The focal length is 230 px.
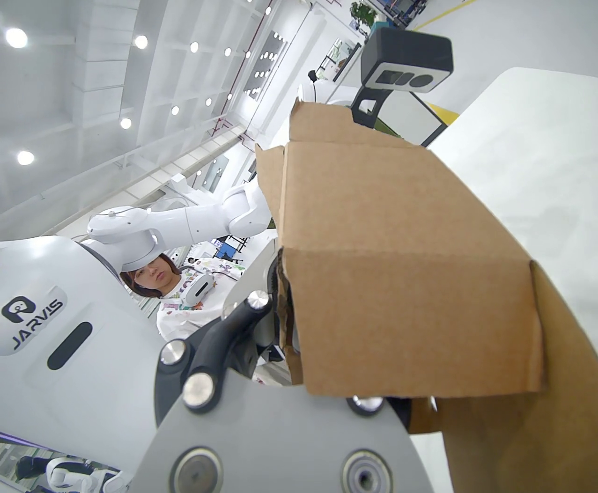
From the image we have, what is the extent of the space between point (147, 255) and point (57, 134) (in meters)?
4.738

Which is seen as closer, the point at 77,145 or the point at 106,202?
the point at 77,145

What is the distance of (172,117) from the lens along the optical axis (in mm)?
5007

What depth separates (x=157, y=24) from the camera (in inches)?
132.57

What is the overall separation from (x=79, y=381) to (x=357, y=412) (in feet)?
1.383

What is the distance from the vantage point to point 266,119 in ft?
20.167

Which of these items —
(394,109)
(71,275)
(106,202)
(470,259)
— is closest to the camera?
(470,259)

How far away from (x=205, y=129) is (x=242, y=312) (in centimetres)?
751.4

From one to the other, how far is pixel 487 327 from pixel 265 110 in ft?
23.749

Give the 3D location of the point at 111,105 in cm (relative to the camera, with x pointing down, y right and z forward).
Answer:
(-260.7, -346.9, 369.3)

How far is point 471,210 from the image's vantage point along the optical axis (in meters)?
0.082

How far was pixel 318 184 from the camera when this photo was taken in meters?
0.093

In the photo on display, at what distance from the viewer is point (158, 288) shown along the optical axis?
2.957 feet

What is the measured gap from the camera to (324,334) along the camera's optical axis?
63mm

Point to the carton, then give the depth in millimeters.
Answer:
[396, 279], 67 millimeters

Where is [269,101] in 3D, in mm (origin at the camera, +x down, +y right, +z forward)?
(-4061, -826, 5956)

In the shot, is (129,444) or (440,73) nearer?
(440,73)

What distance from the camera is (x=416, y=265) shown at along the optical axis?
69 mm
